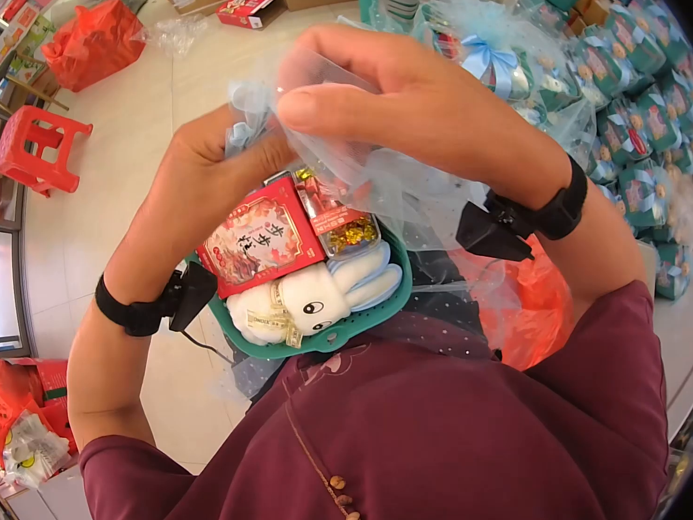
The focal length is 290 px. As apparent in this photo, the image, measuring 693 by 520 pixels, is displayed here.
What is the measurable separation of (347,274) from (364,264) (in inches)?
0.88

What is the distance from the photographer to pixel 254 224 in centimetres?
29.6

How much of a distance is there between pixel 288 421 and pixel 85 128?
151.6cm

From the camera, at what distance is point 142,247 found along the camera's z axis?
148mm

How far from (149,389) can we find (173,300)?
0.877 ft

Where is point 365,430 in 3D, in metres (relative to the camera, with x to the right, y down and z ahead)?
(0.019, 0.130, 0.194)

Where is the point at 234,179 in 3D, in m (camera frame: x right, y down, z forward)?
(-0.065, -0.048, 0.156)

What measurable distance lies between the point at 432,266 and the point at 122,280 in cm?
36.0

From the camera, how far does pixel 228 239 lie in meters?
0.302

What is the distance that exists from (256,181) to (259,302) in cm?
17.6

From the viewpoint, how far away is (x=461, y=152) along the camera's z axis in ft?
0.376

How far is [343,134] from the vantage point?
116 millimetres

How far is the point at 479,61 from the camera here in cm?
37.5

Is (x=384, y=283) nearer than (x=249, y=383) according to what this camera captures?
Yes

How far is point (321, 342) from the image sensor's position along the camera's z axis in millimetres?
323

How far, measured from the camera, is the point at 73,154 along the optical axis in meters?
0.811

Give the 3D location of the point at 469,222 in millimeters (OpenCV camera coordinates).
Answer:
(87, -26, 187)

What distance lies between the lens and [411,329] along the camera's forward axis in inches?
13.10

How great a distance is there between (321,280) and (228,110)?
0.203m
